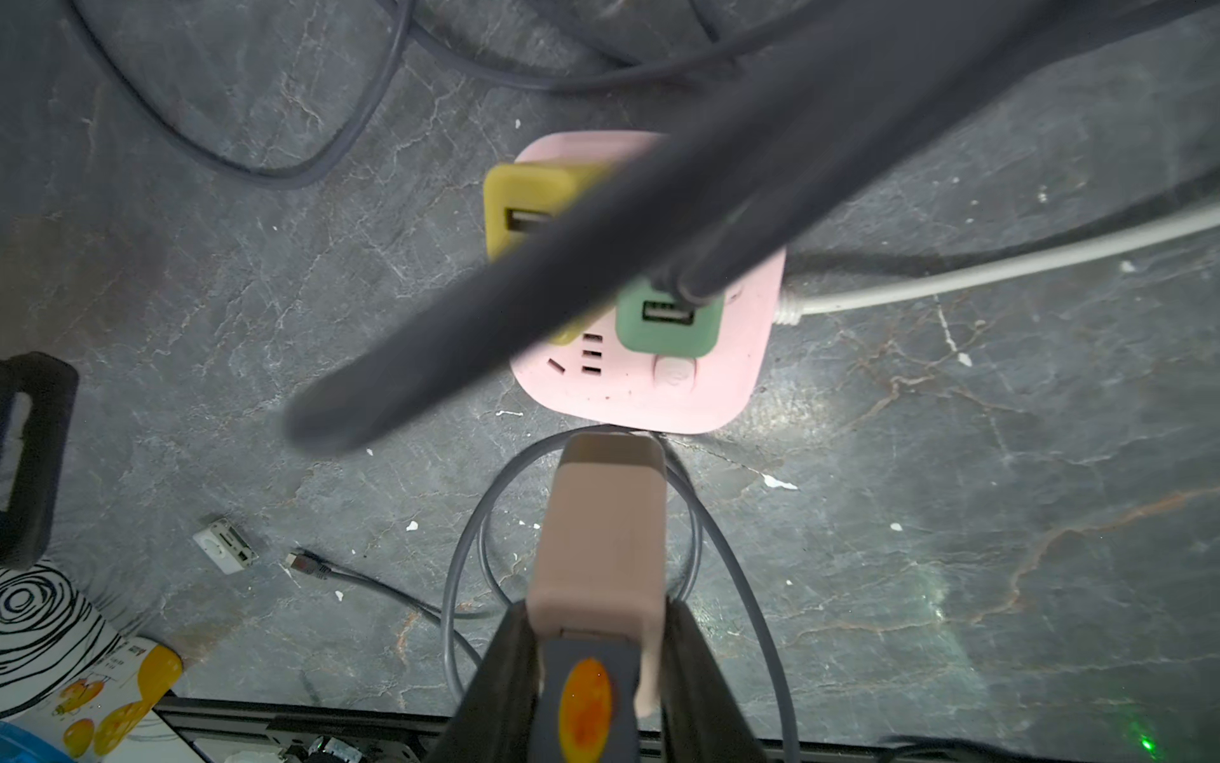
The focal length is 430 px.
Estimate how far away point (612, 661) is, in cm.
7.3
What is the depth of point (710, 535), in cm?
21.9
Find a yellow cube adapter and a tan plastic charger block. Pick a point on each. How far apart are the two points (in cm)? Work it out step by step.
Yellow cube adapter: pixel (531, 192), depth: about 9.9 cm
Tan plastic charger block: pixel (599, 565), depth: about 8.0 cm
Difference in the image plane: about 7.5 cm
Depth difference = 9.9 - 8.0 = 1.9 cm
Straight-line distance = sqrt(difference in the image plane^2 + depth difference^2) = sqrt(7.5^2 + 1.9^2) = 7.7 cm
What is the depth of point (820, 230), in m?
0.155
